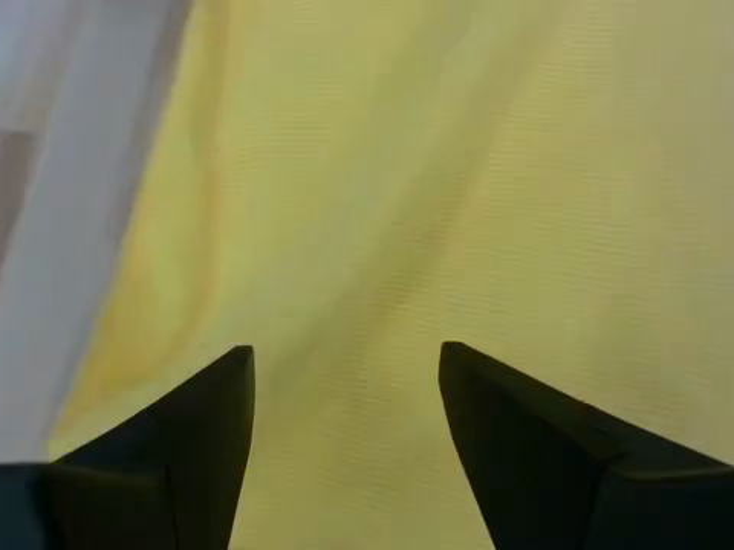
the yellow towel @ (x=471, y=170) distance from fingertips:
0.084 m
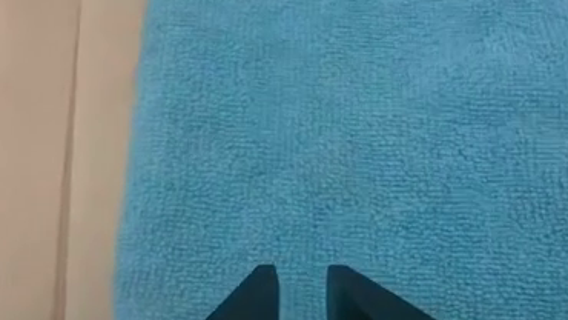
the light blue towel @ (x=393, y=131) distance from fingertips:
0.063 m
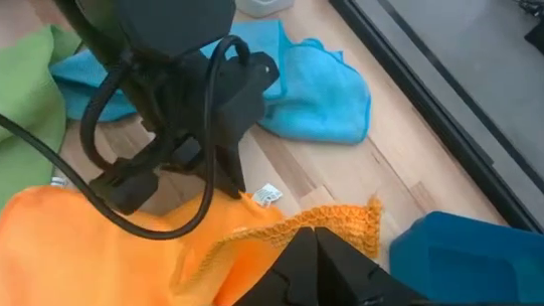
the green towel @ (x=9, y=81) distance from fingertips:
0.315 m
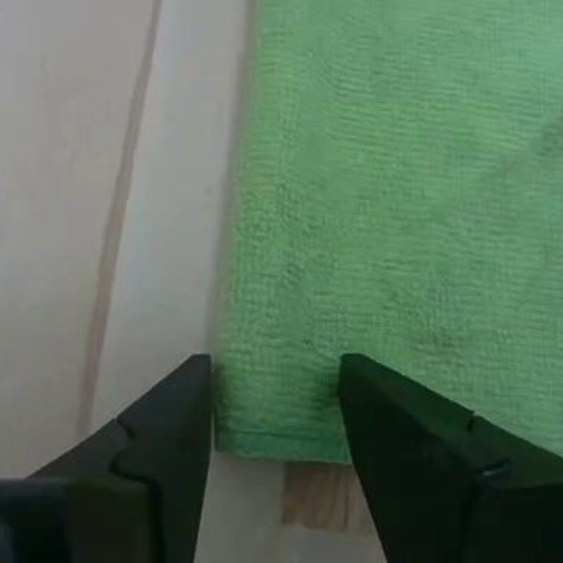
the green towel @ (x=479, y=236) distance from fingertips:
0.059 m
